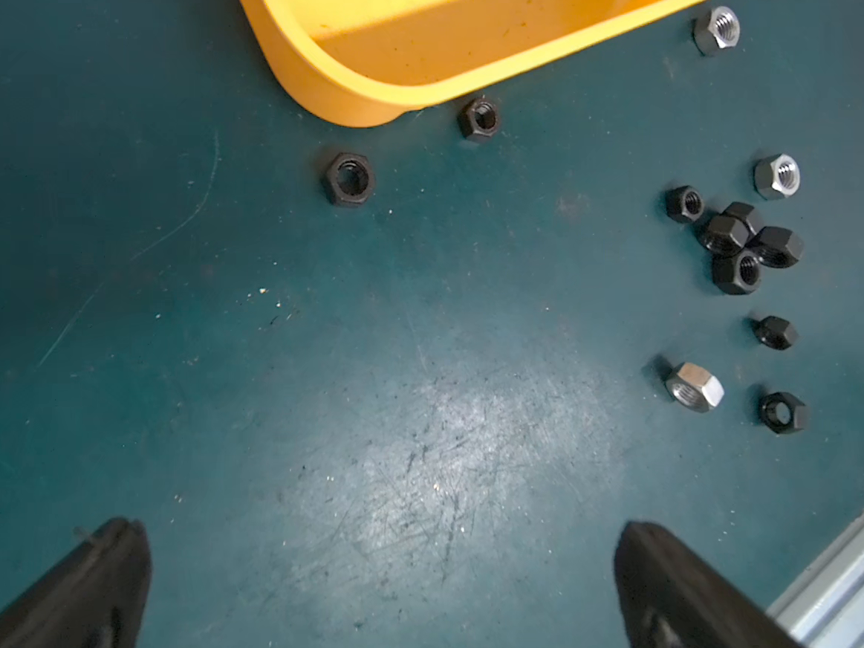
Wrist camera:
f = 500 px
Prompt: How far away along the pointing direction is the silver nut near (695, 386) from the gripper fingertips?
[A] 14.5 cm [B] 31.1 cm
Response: A

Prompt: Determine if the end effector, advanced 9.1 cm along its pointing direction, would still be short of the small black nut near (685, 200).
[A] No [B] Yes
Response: B

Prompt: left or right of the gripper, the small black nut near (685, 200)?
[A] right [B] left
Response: A

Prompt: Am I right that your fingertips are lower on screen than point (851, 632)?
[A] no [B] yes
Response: A

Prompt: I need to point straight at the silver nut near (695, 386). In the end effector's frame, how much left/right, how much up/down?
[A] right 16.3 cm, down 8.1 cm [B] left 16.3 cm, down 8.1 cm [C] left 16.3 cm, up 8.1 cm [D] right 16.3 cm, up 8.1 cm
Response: A

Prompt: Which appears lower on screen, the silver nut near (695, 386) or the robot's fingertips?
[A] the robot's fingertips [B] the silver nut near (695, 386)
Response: A

